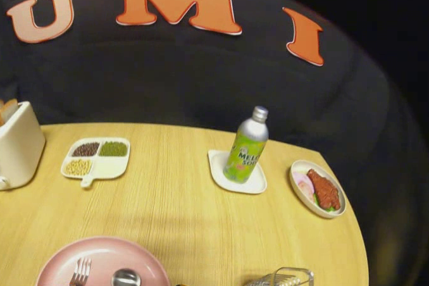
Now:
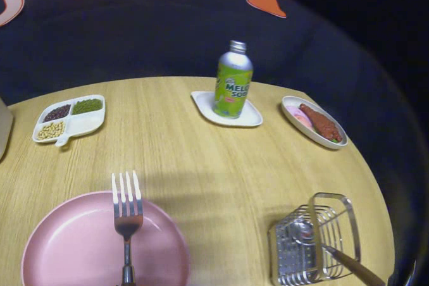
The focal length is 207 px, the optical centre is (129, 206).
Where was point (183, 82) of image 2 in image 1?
[204, 136]
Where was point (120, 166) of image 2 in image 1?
[132, 215]
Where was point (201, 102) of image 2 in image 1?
[215, 162]
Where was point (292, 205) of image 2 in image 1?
[268, 269]
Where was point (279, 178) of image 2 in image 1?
[265, 244]
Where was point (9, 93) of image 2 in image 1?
[43, 111]
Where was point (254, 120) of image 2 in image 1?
[258, 187]
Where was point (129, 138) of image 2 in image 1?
[145, 190]
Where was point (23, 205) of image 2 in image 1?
[43, 231]
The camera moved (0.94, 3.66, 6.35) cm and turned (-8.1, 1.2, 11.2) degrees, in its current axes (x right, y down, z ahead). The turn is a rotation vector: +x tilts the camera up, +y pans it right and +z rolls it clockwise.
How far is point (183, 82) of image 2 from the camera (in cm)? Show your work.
Same point in image 1: (204, 136)
Lens distortion: too large to triangulate
Depth by eye: about 45.1 cm
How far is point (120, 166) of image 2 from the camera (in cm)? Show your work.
Same point in image 1: (132, 215)
Lens distortion: too large to triangulate
Depth by eye: about 32.4 cm
